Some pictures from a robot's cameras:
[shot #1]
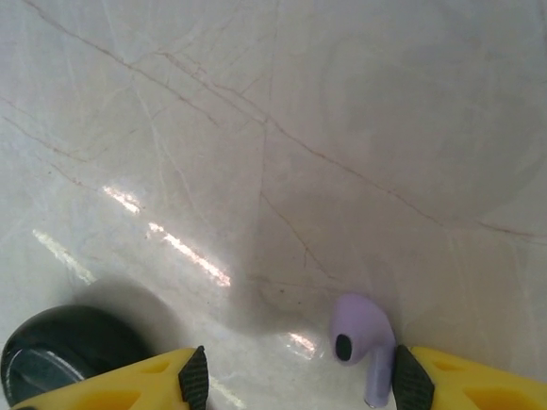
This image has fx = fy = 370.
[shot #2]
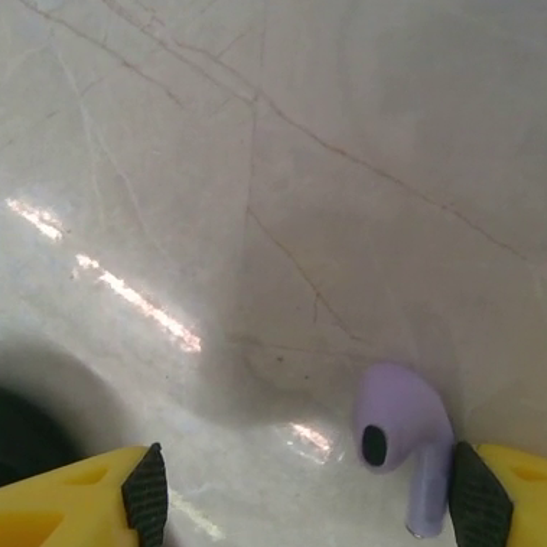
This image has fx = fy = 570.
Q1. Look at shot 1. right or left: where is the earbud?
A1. right

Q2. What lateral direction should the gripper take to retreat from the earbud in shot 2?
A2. left

